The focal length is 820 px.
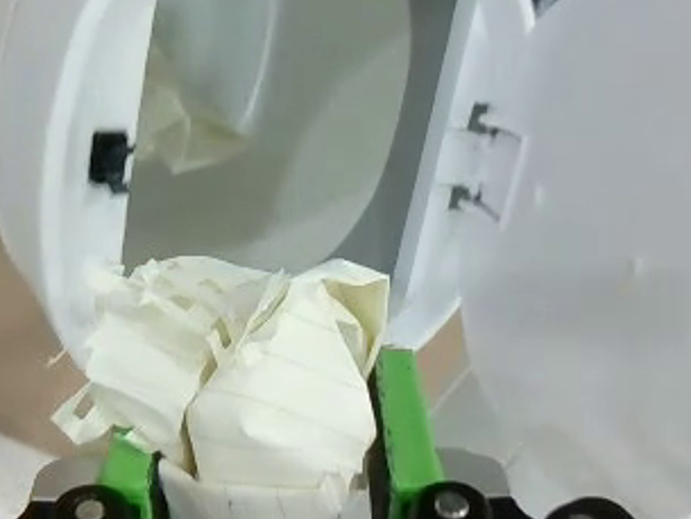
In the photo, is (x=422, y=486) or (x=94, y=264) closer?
(x=422, y=486)

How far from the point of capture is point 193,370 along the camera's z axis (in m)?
0.117

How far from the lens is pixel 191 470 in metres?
0.117

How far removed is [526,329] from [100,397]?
0.119 meters

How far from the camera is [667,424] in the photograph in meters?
0.155

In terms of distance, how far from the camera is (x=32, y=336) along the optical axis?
1.031ft

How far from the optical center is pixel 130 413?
0.379 ft

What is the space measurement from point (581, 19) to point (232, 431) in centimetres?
12.7

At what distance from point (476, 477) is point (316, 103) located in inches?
7.10

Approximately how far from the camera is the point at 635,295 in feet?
0.551

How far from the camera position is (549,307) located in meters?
0.195

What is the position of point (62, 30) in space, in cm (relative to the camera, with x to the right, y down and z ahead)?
(-5.3, -4.3, 14.4)

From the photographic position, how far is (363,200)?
0.263m

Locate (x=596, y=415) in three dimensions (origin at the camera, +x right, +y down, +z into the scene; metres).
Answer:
(0.056, 0.035, 0.176)

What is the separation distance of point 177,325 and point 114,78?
6.0 cm

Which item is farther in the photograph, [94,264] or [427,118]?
[427,118]

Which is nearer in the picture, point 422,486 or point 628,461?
point 422,486
